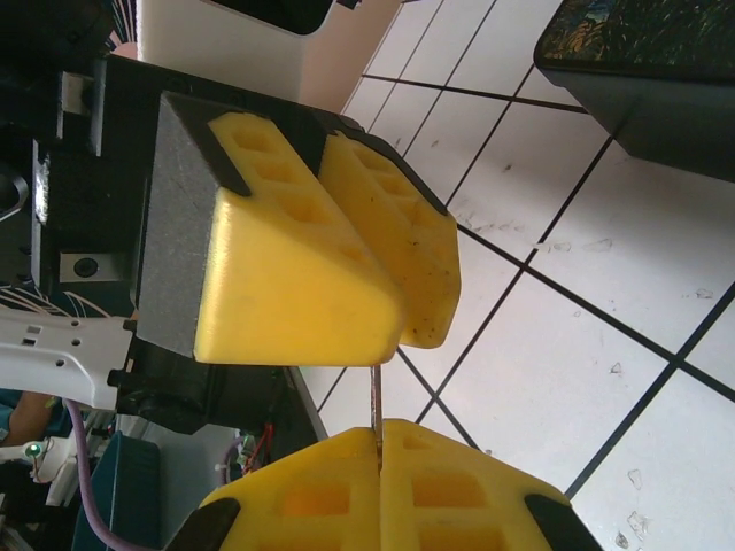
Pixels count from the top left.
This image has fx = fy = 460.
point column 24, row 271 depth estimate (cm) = 21.8
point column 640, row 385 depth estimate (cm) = 20.0
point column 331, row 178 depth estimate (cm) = 12.5
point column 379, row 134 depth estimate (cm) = 48.8
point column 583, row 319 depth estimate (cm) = 23.2
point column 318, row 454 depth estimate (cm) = 7.6
